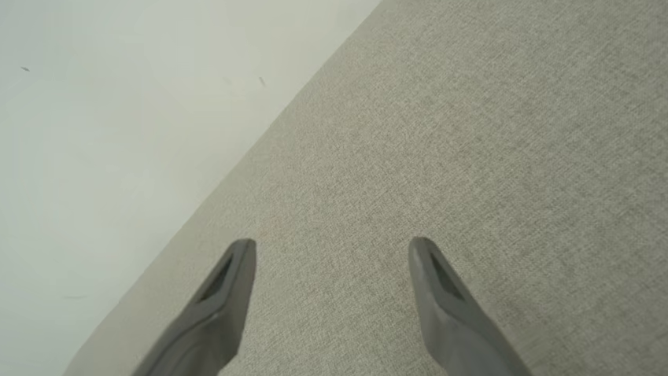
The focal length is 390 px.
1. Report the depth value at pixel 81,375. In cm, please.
47.2 cm
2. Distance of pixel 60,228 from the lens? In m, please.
0.651 m
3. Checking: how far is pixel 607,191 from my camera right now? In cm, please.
13.5 cm
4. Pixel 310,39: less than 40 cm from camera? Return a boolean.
False
